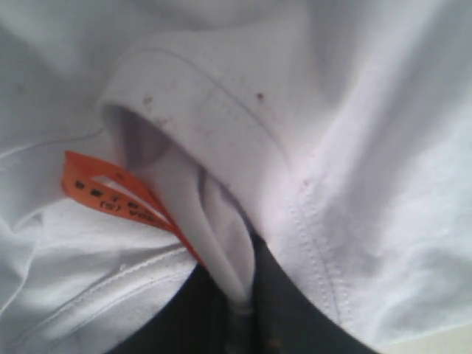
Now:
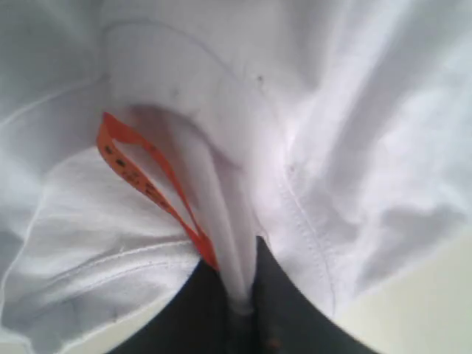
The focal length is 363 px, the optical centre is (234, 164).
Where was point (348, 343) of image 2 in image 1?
on the gripper
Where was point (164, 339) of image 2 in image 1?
on the gripper
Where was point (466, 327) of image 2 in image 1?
out of view
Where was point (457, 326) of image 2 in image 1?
out of view
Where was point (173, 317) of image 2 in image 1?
on the gripper
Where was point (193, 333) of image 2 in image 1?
on the gripper
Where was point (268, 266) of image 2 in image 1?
on the gripper
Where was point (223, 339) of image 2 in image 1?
on the gripper
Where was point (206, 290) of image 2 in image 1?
on the gripper
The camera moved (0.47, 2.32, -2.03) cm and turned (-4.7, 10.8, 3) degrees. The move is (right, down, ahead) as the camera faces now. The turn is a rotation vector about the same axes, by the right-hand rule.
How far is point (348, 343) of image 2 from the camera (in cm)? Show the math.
Same point in image 1: it moves with the camera, so can't triangulate
Depth ≈ 6.3 cm
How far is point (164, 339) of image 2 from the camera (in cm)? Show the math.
Same point in image 1: it moves with the camera, so can't triangulate
Depth ≈ 6.4 cm
